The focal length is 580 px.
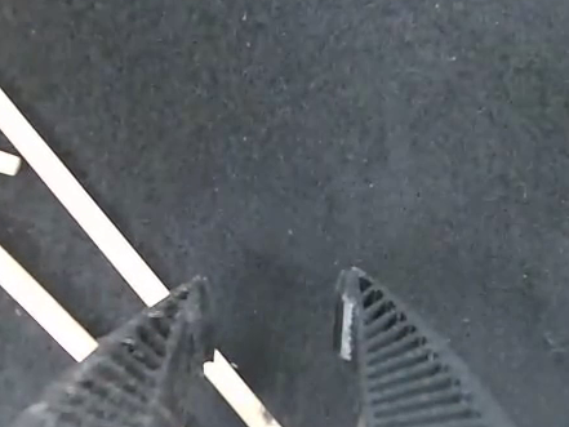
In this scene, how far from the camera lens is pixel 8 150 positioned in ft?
0.46

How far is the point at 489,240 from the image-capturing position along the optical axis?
0.15 metres

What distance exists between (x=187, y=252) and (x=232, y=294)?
1.5 cm

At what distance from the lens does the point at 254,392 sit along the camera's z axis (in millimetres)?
142

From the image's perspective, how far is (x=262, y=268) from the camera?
14.4cm

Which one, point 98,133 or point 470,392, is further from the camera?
point 98,133

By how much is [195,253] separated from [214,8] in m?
0.06

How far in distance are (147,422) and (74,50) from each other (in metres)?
0.10

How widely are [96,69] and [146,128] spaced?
1.9 cm

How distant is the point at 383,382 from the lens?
9.8 centimetres

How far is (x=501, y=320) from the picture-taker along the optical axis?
0.494ft

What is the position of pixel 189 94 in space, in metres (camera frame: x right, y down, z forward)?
(-0.024, -0.030, 0.146)

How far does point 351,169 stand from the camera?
0.489 ft

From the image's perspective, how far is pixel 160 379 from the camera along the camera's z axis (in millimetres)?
97

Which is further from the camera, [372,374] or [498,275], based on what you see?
[498,275]

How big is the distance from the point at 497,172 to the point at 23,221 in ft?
0.39

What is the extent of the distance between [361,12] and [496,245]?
69 mm

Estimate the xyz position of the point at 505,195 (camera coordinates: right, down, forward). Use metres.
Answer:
(0.056, -0.005, 0.153)

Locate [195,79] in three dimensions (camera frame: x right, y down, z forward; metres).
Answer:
(-0.022, -0.034, 0.146)

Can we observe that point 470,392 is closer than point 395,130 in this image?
Yes

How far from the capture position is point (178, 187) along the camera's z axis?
14.3 centimetres
